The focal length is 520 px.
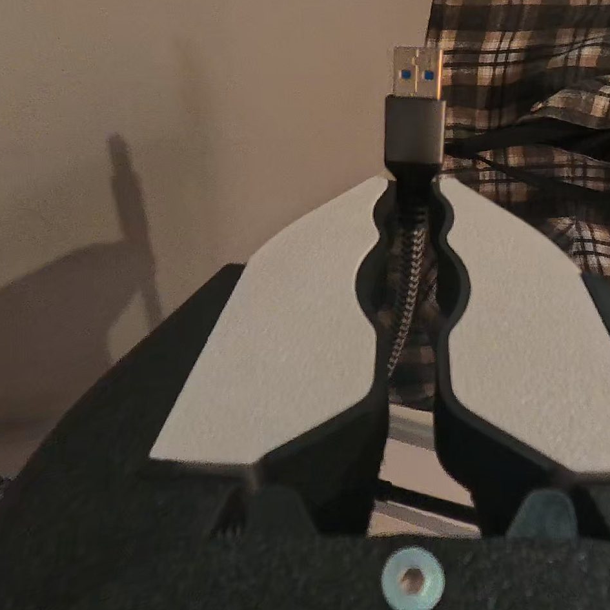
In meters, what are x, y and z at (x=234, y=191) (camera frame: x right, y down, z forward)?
(-0.027, -0.051, 0.228)

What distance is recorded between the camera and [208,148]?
209 mm

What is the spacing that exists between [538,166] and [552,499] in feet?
1.32

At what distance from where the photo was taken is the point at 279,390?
7.7 cm

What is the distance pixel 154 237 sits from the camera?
199 mm

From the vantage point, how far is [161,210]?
0.20 m

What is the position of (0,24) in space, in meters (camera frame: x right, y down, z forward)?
(-0.075, -0.073, 0.141)

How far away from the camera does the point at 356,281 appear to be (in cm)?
9.2

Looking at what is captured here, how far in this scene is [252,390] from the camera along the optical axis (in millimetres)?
78

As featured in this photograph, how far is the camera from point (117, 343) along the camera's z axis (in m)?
0.20

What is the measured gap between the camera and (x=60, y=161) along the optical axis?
163mm

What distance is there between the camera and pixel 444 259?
9.6 centimetres

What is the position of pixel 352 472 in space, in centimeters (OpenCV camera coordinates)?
(0.8, 2.2, 7.8)
